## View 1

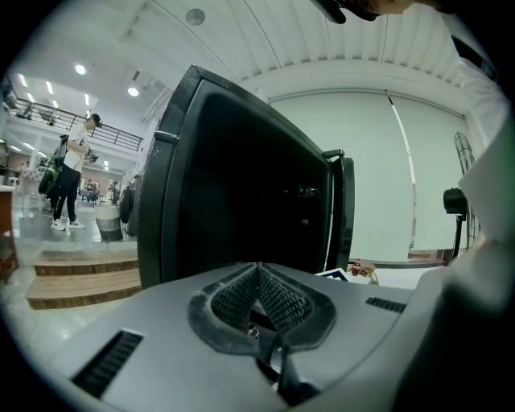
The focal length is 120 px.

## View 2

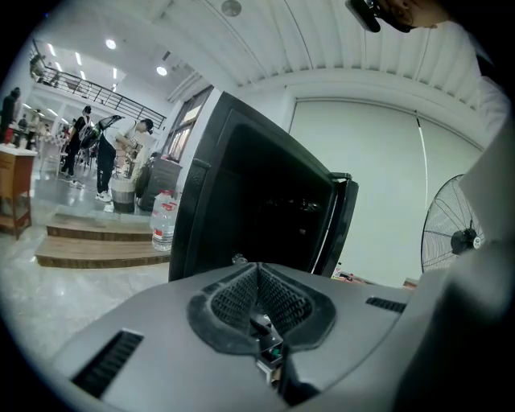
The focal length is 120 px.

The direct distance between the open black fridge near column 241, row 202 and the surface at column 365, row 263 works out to 151 centimeters.
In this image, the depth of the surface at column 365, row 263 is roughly 102 centimeters.
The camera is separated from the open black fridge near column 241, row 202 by 55 centimeters.
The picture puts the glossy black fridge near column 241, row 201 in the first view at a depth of 53 centimeters.
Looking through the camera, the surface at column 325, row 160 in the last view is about 141 centimeters away.
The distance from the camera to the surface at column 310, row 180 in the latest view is 34 centimeters.
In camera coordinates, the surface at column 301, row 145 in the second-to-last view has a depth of 25 centimeters.
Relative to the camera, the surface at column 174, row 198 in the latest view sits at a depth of 161 centimeters.
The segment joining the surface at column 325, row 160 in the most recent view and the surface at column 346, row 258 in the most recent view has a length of 121 centimeters.
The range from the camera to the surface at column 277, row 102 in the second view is 163 centimeters.
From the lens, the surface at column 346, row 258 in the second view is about 113 centimeters away.
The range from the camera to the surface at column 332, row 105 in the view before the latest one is 135 centimeters.
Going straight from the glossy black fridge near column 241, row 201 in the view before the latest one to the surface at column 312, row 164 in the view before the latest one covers 32 centimeters.
